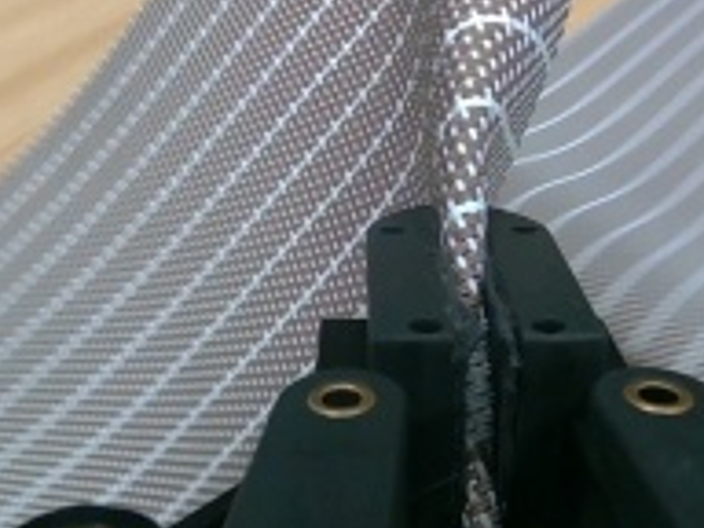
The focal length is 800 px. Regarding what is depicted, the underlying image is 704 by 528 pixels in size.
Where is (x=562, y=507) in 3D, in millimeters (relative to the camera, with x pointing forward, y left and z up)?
(87, -24, -27)

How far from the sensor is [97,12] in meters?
0.344

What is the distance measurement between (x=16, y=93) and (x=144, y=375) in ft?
0.480

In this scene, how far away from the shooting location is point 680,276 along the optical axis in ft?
0.813

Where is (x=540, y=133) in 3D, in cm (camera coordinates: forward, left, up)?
(29.4, -7.0, 4.8)

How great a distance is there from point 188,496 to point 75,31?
0.213 meters

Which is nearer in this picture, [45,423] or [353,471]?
[353,471]

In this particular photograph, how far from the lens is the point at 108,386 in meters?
0.228

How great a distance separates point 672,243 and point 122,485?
18.5 centimetres

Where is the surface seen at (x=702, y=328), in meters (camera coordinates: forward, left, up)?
(0.235, -0.107, -0.020)

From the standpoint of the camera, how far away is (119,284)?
0.237 metres

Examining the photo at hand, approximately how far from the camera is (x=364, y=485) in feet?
0.215

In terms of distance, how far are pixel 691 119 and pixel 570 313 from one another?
0.243 metres

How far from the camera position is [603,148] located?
288 millimetres

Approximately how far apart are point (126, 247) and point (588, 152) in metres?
0.164

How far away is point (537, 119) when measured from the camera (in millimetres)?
298

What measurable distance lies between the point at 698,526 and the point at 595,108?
0.265m

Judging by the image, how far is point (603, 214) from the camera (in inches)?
10.41

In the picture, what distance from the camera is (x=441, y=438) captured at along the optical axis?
0.086 m
